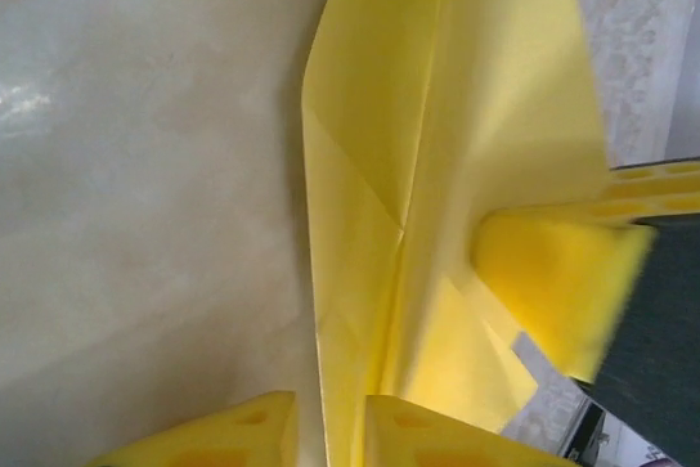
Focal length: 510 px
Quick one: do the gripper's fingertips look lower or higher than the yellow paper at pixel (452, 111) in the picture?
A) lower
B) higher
A
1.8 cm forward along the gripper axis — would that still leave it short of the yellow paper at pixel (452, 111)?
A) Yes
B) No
A
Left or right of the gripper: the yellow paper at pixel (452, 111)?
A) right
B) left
A
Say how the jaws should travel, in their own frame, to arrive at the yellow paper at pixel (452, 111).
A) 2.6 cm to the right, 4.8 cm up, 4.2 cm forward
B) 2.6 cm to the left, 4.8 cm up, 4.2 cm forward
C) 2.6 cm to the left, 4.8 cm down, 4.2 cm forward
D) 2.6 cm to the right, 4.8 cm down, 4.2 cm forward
A
